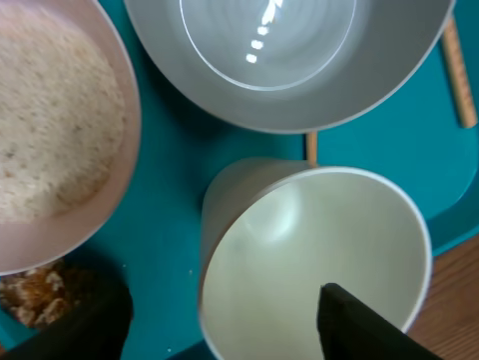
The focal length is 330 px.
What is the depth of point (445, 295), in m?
0.224
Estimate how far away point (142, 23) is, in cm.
10.8
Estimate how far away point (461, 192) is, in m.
0.203
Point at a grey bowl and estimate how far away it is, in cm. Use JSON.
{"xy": [284, 50], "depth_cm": 15.9}
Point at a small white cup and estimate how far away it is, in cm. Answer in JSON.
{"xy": [314, 249], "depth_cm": 15.7}
